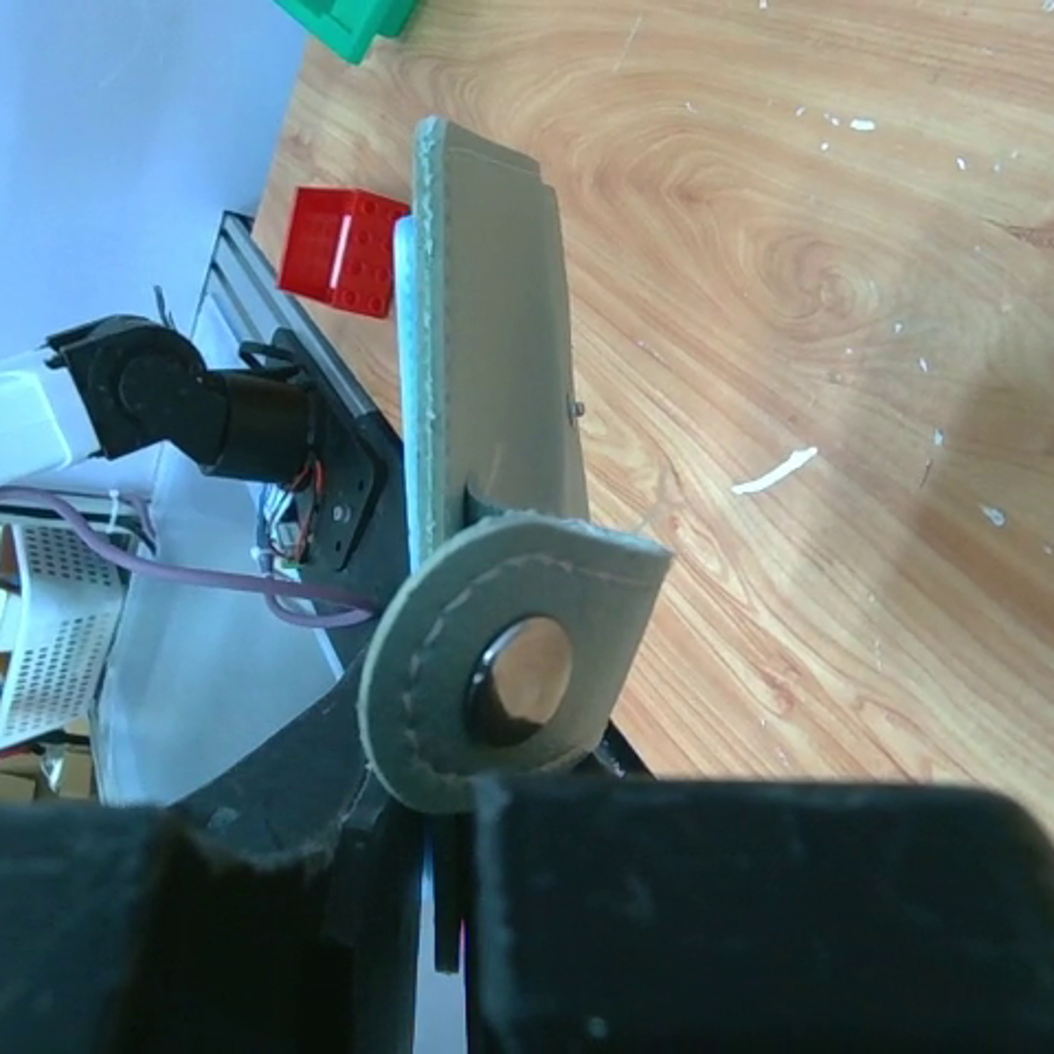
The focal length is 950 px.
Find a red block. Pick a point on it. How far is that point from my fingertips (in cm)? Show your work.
Where the fingertips would meet: at (449, 636), depth ≈ 14.9 cm
Red block: at (337, 253), depth ≈ 55.2 cm
Forward = object depth − fingertip depth = 55.2 − 14.9 = 40.3 cm
Right of the fingertips ≈ -8.2 cm
Down from the fingertips ≈ -17.5 cm
Straight-line distance = √(forward² + right² + down²) = √(40.3² + (-8.2)² + (-17.5)²) = 44.7 cm
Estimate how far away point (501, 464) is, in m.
0.10
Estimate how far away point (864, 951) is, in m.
0.03
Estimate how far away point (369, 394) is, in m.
0.54
